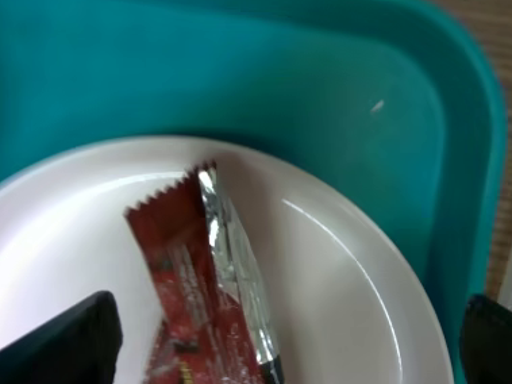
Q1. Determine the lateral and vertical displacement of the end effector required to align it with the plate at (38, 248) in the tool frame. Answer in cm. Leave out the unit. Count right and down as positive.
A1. (-8.9, 2.3)

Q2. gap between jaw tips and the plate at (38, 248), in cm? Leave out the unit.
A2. 10.7

